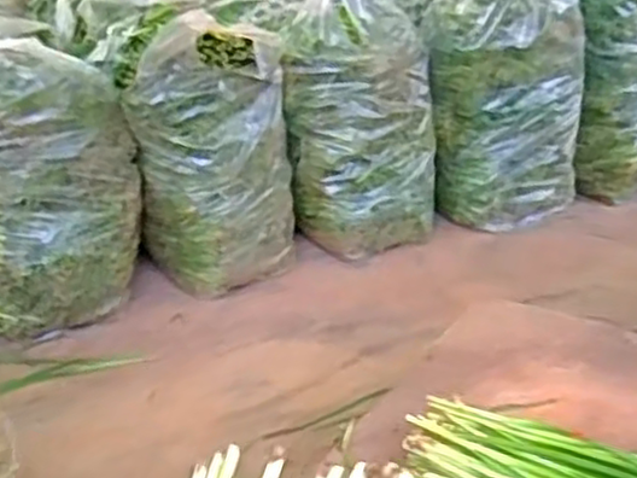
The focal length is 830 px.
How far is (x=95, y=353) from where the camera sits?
1.49 metres

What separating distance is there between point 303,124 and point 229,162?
0.19 m

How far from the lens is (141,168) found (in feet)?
5.12

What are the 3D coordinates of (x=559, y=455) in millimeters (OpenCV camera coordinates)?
(165, 149, 564)

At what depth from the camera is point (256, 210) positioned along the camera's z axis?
1609 millimetres

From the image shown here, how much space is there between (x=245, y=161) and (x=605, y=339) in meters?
0.88

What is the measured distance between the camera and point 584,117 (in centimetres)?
185.4

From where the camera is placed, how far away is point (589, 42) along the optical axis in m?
1.81

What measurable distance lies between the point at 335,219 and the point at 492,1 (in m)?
0.51

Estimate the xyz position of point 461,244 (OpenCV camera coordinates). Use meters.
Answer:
(0.302, 0.014, 1.785)

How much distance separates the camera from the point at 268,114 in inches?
61.62

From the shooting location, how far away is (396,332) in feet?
4.83

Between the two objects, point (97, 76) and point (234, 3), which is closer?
point (97, 76)

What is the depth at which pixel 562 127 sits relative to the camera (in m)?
1.79

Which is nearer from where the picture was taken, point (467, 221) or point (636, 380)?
point (636, 380)

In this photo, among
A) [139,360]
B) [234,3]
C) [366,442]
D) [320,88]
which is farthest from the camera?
[234,3]

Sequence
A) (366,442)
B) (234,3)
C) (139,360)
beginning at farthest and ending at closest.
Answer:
(234,3)
(139,360)
(366,442)

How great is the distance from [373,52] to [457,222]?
430 millimetres

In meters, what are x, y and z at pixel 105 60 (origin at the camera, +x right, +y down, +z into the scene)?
(-0.390, -0.321, 1.557)

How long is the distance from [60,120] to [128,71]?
0.15 meters

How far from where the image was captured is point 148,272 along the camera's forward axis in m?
1.69

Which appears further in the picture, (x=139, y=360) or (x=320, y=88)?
(x=320, y=88)

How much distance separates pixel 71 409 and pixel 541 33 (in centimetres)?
114.5
